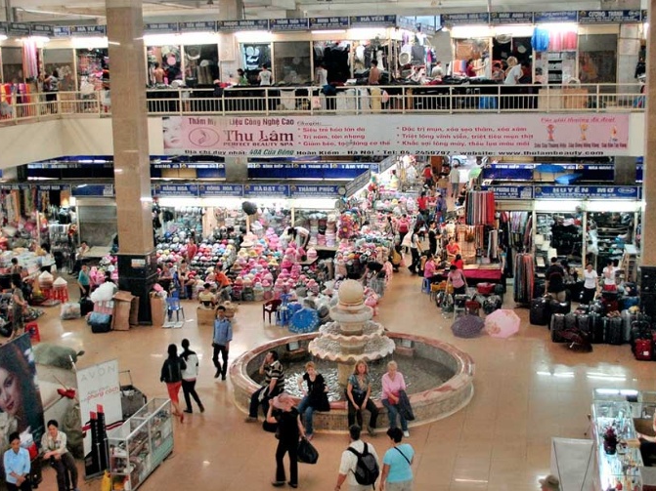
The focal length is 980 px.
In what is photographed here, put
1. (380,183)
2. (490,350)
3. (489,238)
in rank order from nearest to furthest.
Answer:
(490,350), (489,238), (380,183)

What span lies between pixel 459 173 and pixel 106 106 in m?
11.8

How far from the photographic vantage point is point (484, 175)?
2792cm

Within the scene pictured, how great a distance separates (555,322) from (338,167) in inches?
419

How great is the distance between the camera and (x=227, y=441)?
13.5 metres

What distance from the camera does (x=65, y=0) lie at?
31.1 m

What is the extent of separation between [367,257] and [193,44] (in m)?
9.30

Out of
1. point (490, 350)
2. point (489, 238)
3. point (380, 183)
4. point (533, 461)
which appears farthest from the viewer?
point (380, 183)

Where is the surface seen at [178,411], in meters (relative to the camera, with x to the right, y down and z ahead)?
(-2.19, 2.43, 14.21)

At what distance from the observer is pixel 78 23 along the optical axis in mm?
43380

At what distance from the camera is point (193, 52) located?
28.1 m

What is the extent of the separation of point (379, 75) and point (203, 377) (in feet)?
34.1

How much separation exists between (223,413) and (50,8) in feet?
82.6

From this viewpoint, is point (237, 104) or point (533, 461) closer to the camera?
point (533, 461)

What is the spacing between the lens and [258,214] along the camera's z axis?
24.9m

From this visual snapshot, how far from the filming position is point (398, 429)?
10335 millimetres

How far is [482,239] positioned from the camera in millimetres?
22601

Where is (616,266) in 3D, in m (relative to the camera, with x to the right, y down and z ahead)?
(6.65, 0.50, 22.68)

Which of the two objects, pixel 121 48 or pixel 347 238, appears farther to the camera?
pixel 347 238

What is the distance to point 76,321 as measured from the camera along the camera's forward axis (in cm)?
2063

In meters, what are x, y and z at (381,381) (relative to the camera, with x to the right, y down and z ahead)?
(0.81, 2.05, 14.77)

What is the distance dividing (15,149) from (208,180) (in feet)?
20.0

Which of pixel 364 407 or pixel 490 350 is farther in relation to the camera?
pixel 490 350
